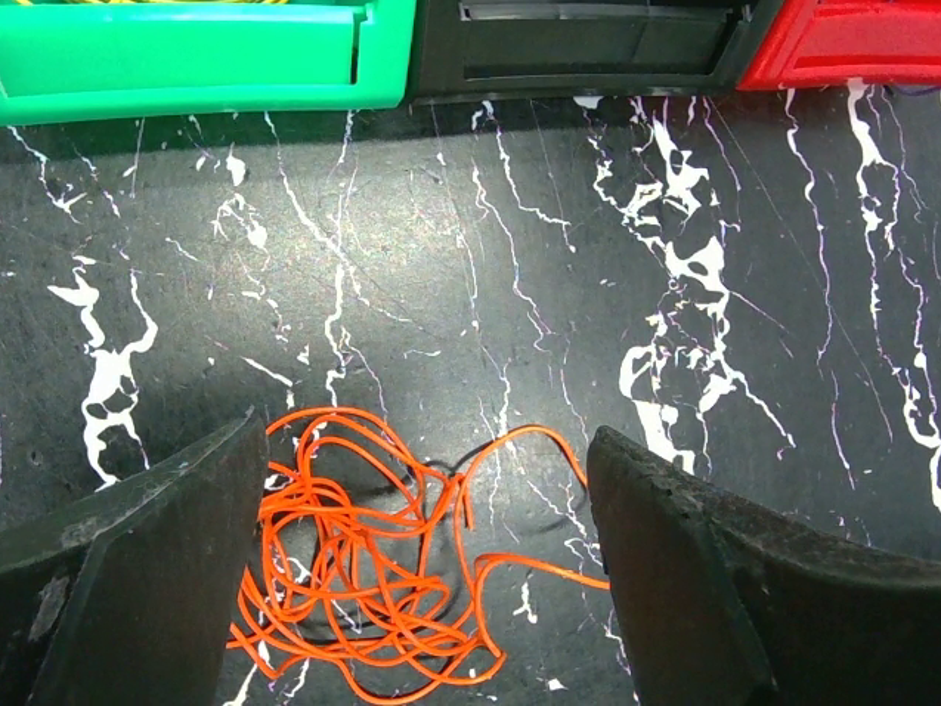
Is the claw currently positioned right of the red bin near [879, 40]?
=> No
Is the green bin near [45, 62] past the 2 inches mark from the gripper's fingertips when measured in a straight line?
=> Yes
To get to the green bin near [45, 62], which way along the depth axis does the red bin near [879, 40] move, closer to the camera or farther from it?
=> Closer
